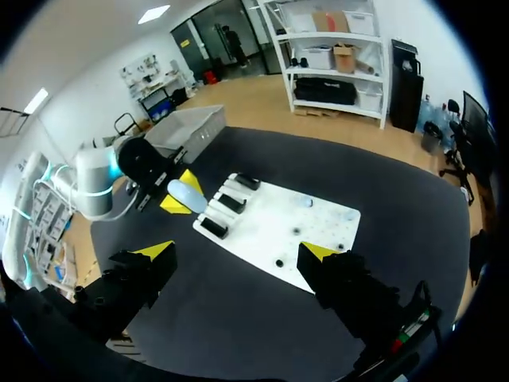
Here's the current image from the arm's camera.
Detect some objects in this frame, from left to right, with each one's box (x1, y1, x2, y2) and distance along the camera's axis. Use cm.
white plastic bin: [145, 105, 226, 163]; 67.3 cm
white board: [193, 173, 360, 293]; 28.1 cm
white metal shelf: [285, 67, 384, 84]; 102.5 cm
white metal shelf: [293, 99, 382, 119]; 137.7 cm
black fabric bag: [294, 77, 357, 105]; 158.8 cm
white plastic bin: [300, 45, 335, 70]; 114.0 cm
white plastic bin: [356, 83, 383, 112]; 117.3 cm

